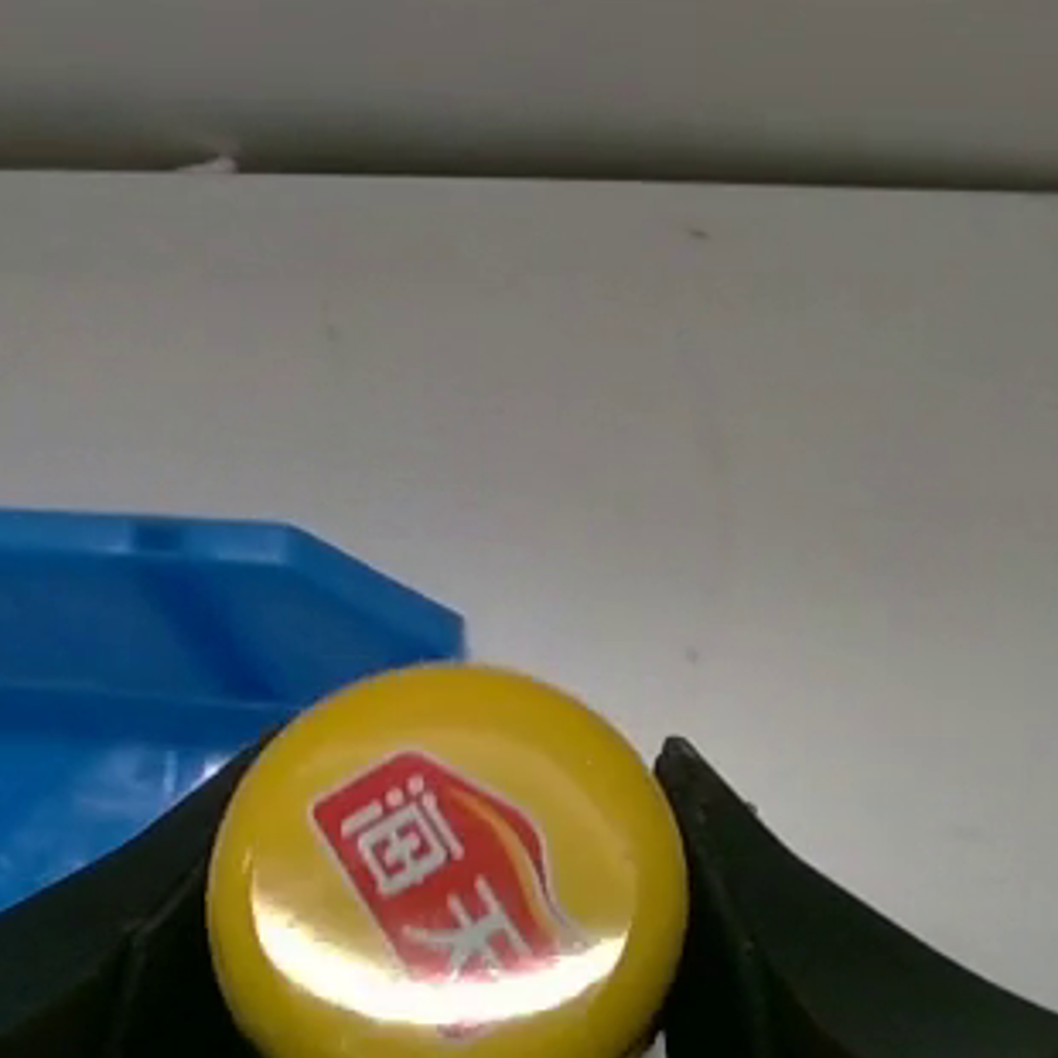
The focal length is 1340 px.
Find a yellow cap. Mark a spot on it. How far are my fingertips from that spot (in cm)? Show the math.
Where the fingertips would meet: pixel (476, 770), depth ≈ 14.9 cm
Yellow cap: pixel (445, 882), depth ≈ 9.2 cm
Forward = object depth - fingertip depth = 9.2 - 14.9 = -5.7 cm
Right of the fingertips ≈ 0.0 cm
Down from the fingertips ≈ 0.1 cm
Distance = sqrt(forward^2 + right^2 + down^2) = sqrt((-5.7)^2 + 0.0^2 + 0.1^2) = 5.7 cm
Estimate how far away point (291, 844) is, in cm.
9.5
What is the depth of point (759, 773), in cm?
40.1
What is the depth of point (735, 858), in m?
0.107
